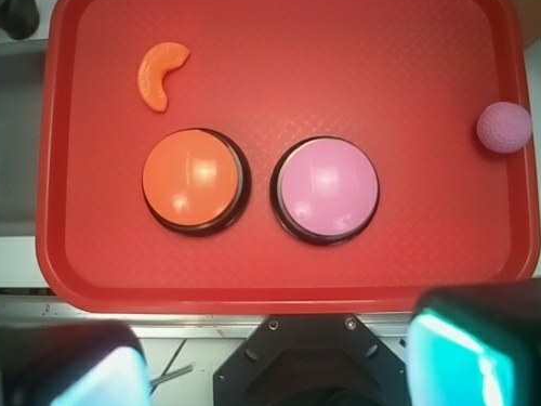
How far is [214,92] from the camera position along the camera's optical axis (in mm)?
321

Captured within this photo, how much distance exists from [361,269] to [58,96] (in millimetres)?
312

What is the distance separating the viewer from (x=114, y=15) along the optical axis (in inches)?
13.20

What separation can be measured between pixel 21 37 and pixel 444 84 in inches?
16.38

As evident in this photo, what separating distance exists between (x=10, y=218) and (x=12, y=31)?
7.34 inches

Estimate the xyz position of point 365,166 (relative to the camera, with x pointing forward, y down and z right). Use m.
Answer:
(0.287, -0.030, 0.076)

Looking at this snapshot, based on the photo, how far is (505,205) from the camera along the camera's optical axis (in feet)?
0.983

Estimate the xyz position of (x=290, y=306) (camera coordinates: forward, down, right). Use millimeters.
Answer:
(283, 83, 16)

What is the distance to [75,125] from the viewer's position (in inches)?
12.85

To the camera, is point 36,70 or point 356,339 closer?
point 356,339

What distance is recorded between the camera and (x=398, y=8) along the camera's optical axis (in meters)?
0.321

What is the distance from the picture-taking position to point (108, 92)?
1.075 ft

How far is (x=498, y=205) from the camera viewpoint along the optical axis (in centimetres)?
30.0

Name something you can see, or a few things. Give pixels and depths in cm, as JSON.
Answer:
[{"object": "ball", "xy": [504, 127], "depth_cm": 28.0}]

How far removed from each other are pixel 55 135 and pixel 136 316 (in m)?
0.177

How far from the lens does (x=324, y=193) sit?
0.928 ft

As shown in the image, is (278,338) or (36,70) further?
(36,70)
